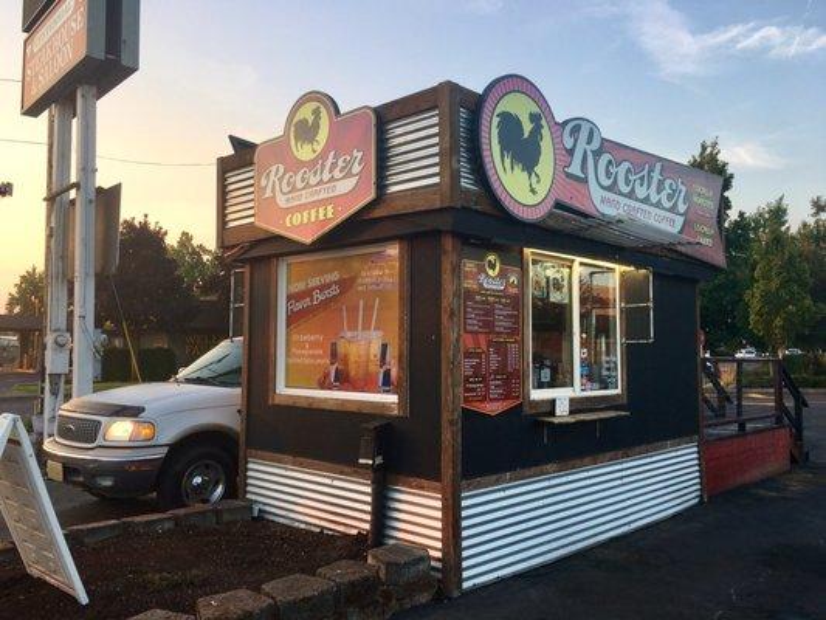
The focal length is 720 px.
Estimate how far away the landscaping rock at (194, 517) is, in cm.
614.5
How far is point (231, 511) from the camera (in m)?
6.445
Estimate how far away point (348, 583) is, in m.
4.359
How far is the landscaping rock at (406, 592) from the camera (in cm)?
466.8
